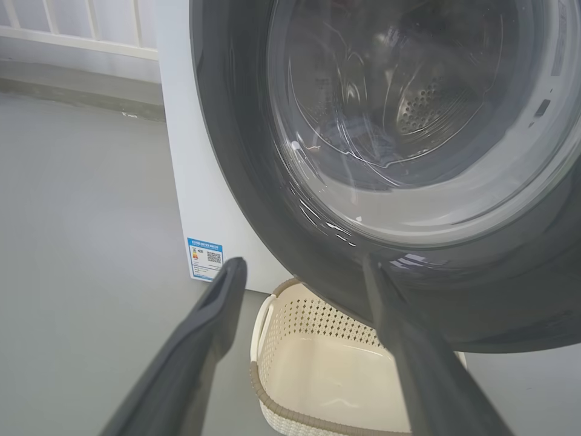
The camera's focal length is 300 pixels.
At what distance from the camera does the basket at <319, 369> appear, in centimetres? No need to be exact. 52 centimetres.
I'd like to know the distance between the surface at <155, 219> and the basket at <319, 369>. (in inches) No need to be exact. 21 inches.
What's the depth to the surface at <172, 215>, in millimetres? 777 millimetres.
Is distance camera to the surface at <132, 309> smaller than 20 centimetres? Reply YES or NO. NO.
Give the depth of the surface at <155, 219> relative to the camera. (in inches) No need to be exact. 30 inches.
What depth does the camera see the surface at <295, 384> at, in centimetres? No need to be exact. 50 centimetres.
